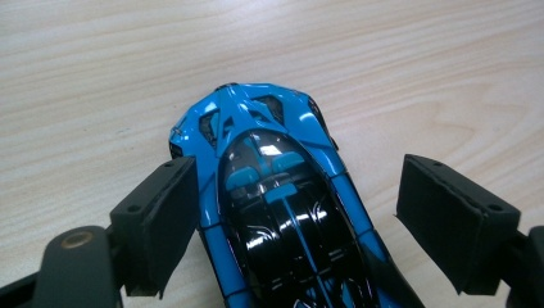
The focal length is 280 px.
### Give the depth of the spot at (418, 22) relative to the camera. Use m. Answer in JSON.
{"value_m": 0.185}

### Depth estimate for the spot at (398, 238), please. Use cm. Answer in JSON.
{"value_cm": 13.2}

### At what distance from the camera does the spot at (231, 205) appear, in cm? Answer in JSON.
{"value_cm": 10.0}

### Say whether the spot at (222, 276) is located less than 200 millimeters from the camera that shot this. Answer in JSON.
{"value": true}

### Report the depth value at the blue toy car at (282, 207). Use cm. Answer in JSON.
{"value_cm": 8.7}

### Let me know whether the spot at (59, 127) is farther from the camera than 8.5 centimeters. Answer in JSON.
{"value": true}

